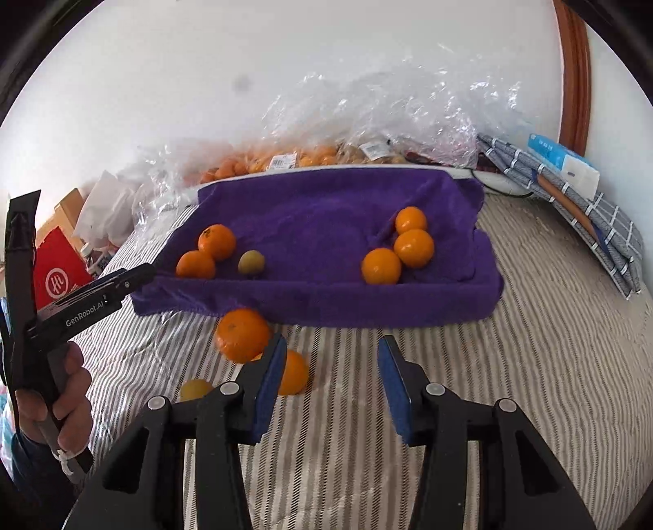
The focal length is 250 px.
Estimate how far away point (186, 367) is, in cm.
17.9
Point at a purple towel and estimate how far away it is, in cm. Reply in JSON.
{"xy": [327, 212], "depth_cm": 29.1}
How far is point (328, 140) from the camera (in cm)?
39.5
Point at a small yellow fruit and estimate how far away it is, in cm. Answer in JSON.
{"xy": [195, 389], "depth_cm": 14.4}
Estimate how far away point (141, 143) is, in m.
0.44
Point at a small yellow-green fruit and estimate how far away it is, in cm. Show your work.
Location: (251, 262)
Edges: (238, 262), (265, 262)
Apparent size = 265 - 238 = 27 px
Actual size ~ 2.6 cm
Distance = focal length * actual size / apparent size = 250 * 2.6 / 27 = 24.1 cm
